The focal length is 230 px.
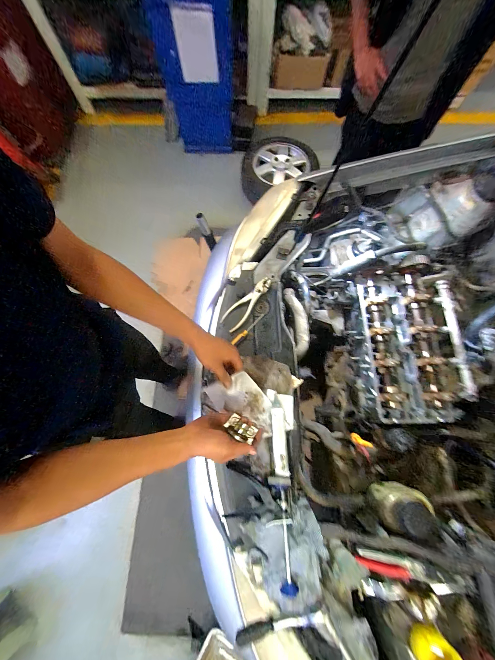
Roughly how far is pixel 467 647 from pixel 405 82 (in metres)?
1.493

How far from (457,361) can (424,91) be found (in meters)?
0.987

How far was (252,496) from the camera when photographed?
0.570 metres

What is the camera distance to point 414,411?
65.1cm

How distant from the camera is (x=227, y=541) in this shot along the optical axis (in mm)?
572

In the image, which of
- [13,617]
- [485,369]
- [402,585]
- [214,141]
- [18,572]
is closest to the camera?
[402,585]

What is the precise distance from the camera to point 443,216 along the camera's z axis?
76.4cm

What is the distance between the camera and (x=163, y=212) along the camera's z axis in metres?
1.793

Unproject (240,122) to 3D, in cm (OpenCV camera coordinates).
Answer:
(-5.9, -167.9, 188.6)

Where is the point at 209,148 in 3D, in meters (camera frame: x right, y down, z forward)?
(-0.289, -1.402, 1.794)

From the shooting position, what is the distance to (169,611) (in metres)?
1.183

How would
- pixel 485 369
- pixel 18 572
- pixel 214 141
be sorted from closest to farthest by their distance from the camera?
1. pixel 485 369
2. pixel 18 572
3. pixel 214 141

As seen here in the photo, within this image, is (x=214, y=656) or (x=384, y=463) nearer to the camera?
(x=384, y=463)

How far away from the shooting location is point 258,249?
0.755m

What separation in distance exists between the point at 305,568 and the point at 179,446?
37.6 cm

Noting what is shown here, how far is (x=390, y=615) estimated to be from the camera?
0.478 m

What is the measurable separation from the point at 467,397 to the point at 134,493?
199.4cm

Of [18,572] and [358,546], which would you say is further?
[18,572]

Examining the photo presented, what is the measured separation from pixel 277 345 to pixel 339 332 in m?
0.370

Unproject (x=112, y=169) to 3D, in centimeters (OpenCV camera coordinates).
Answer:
(-90.4, -107.7, 155.8)

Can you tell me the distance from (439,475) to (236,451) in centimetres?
66.6

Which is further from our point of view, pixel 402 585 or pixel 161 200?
pixel 161 200

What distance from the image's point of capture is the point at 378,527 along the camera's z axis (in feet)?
1.742
